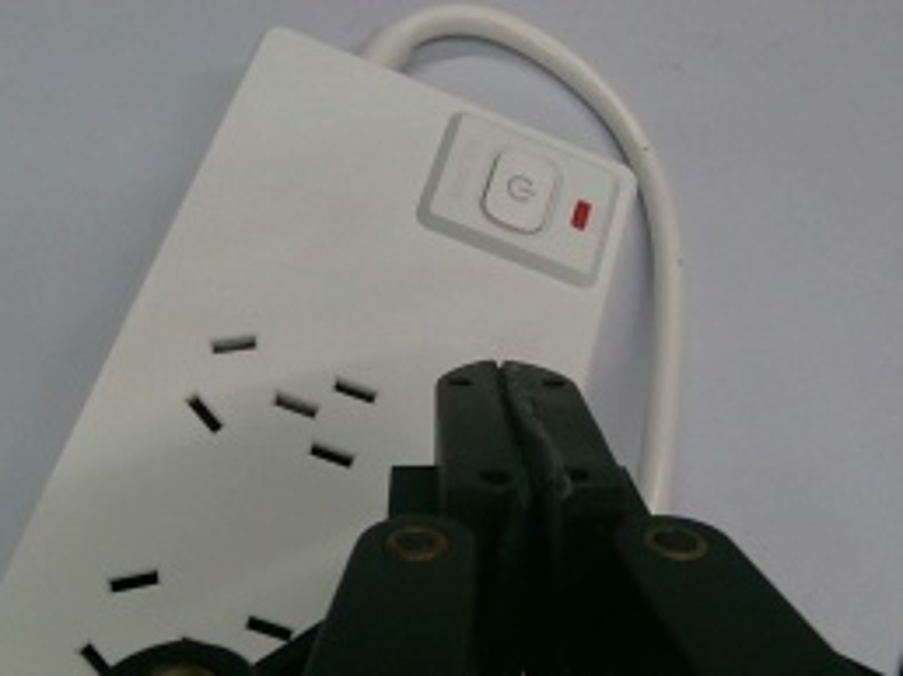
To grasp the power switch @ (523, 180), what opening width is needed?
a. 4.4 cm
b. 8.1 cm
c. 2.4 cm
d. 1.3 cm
d. 1.3 cm
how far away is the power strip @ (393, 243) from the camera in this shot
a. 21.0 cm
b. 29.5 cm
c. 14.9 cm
c. 14.9 cm
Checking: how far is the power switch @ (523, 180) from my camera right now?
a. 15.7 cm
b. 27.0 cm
a. 15.7 cm
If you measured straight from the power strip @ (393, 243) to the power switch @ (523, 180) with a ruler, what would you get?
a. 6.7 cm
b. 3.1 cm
b. 3.1 cm
